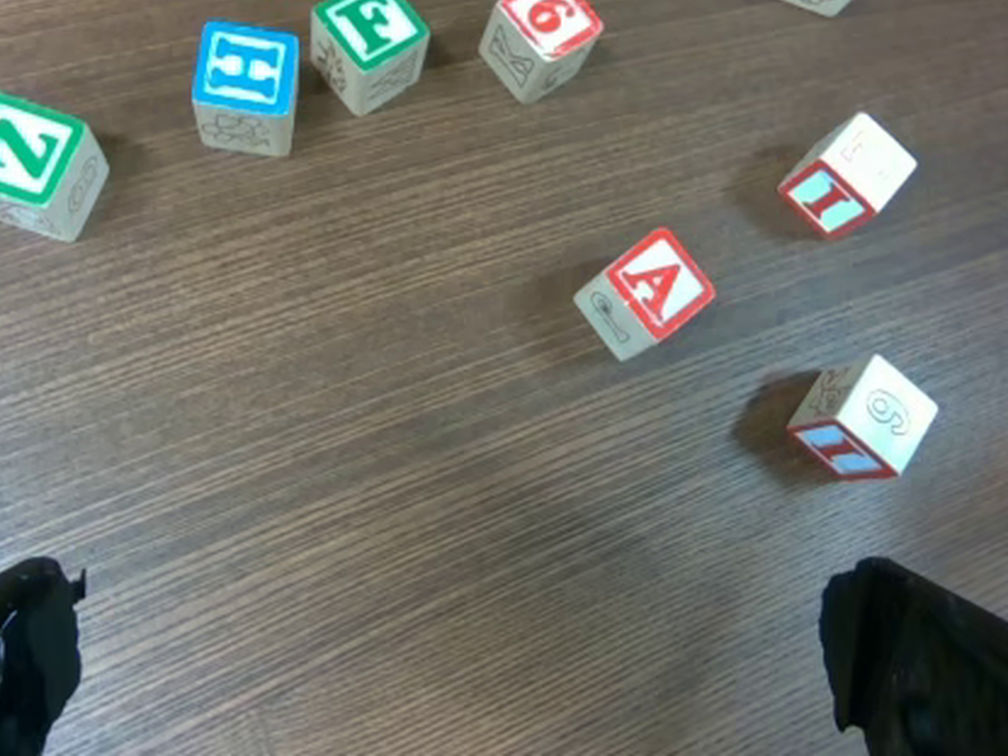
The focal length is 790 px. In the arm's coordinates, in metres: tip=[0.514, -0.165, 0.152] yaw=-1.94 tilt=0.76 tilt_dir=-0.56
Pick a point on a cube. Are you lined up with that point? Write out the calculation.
Cube: pixel (644, 288)
Going straight down, the gripper lands at: (372, 572)
Offset right in the image ≈ 0.082 m
Offset up in the image ≈ 0.087 m
Image right, in the arm's axes = (cos(yaw), sin(yaw)) = (cos(-1.94), sin(-1.94)) = (-0.361, -0.933)
Image up, in the arm's axes = (-sin(yaw), cos(yaw)) = (0.933, -0.361)
Move = offset right × image right + offset up × image up = 0.082 × (-0.361, -0.933) + 0.087 × (0.933, -0.361) = (0.052, -0.108) m
Target = tip + move = (0.514, -0.165) + (0.052, -0.108) = (0.566, -0.273) m
Length of the move = √(0.052² + (-0.108)²) = 0.120 m
Lined up (within 0.02 m)? 0.120 ≥ 0.02, so no
